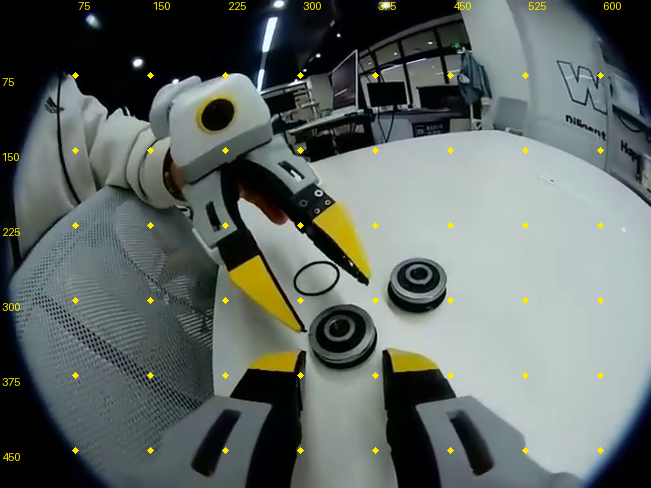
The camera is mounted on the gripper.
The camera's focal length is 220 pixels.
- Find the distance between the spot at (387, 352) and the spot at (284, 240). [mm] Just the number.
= 196
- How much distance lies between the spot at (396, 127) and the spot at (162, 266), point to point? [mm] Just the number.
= 2170
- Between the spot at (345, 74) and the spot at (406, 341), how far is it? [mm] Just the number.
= 900
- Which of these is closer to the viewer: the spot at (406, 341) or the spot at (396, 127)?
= spot at (406, 341)
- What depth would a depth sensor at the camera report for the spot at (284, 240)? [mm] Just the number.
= 265
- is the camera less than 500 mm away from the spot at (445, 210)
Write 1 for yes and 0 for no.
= 1
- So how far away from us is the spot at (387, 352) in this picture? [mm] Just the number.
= 105
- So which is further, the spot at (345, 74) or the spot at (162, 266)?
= spot at (345, 74)
